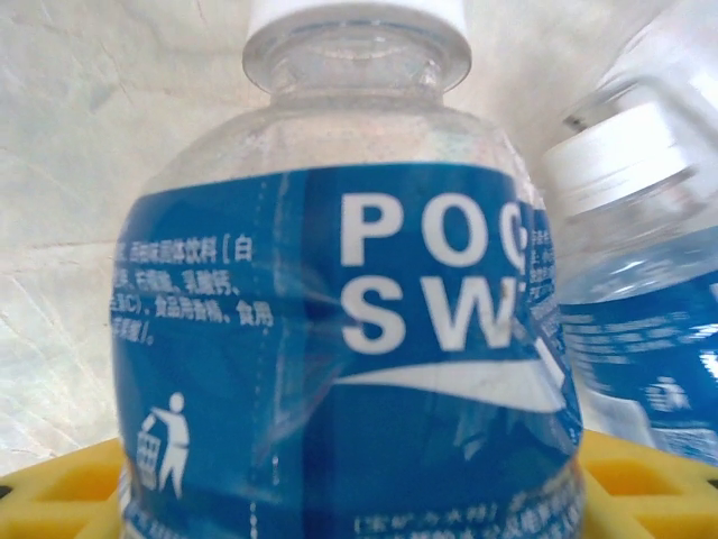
(1) Depth estimate for the spot at pixel (x=651, y=458), please. I need it in inches. Number only.
Solution: 2.7
(2) Estimate how far from the lens the spot at pixel (x=618, y=146) is. I need it in inches. Number only.
Solution: 4.4
(3) the camera and the spot at pixel (x=665, y=382) more than 9 inches apart? Return a boolean.
Solution: false
(4) Depth check: which is nearer the camera, the spot at pixel (x=683, y=173) or the spot at pixel (x=390, y=336)?
Solution: spot at pixel (x=390, y=336)
